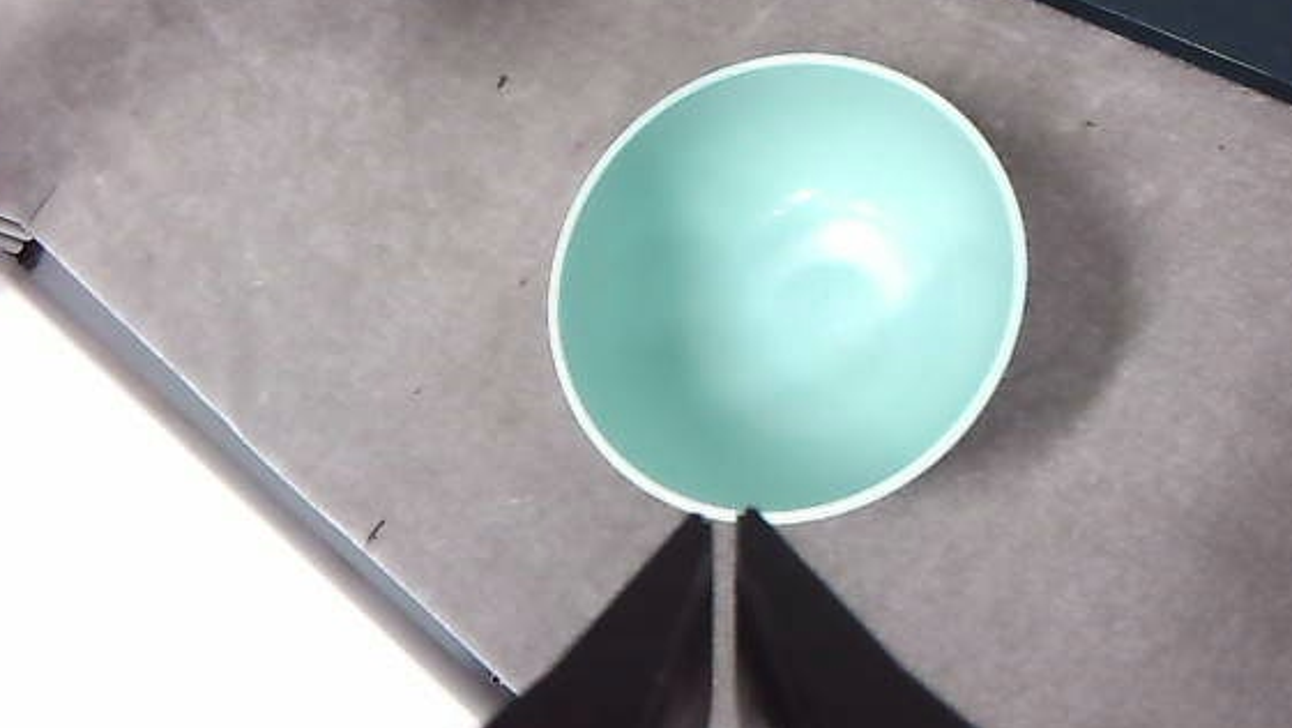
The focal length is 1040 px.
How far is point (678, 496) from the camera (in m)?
0.240
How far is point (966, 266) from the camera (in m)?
0.269
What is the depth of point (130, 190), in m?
0.412
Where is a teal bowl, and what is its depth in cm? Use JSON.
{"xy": [791, 289], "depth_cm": 30.2}
